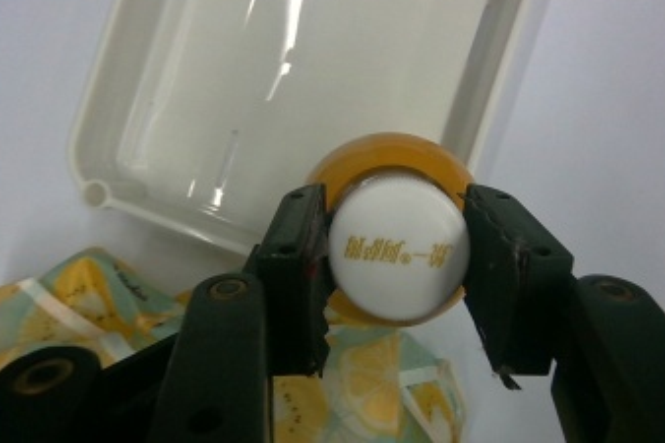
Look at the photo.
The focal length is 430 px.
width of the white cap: 3.2 centimeters
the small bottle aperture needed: 3.0 centimeters
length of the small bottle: 4.8 centimeters
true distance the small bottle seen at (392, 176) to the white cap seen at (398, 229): 1.2 centimeters
